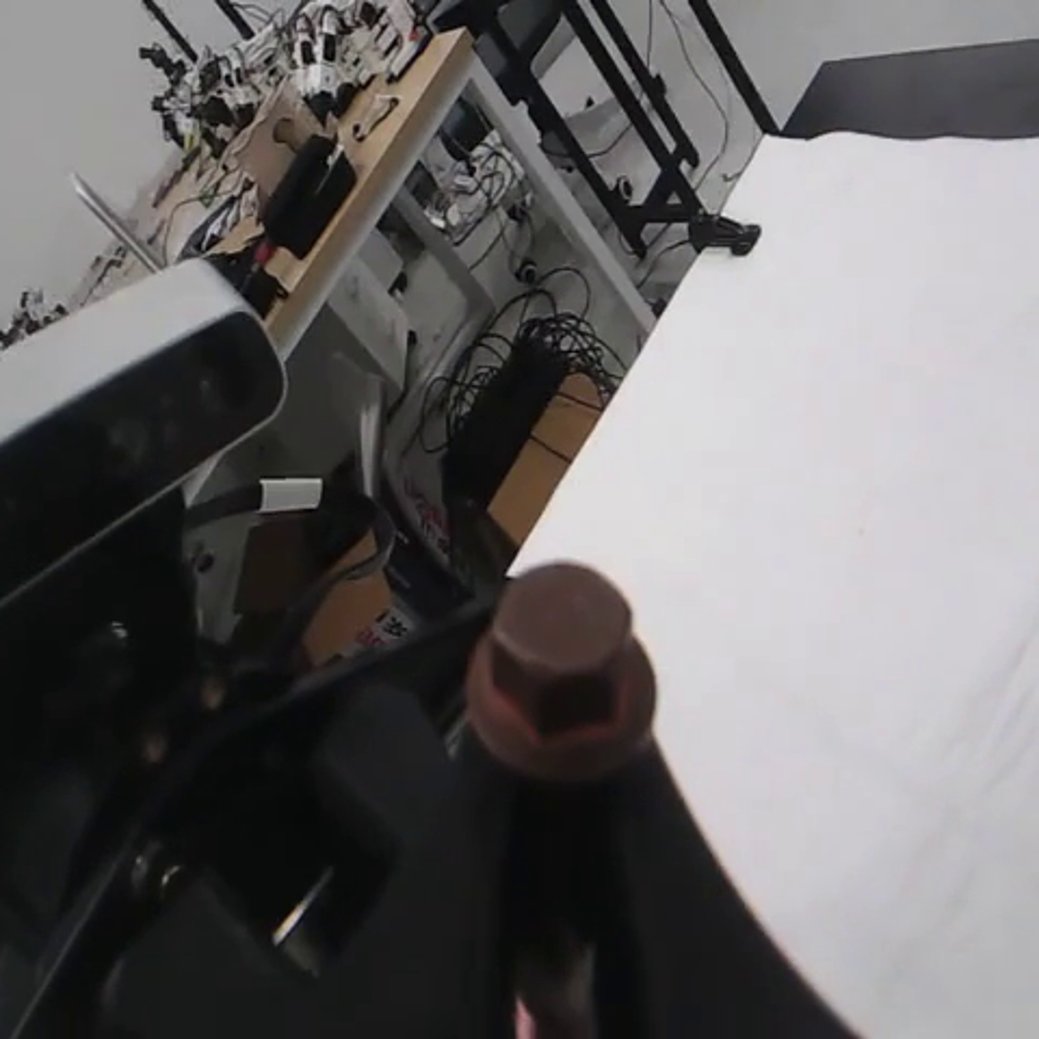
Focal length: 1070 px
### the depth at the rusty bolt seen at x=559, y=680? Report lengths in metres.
0.085 metres

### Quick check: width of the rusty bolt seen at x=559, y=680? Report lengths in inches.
0.6 inches

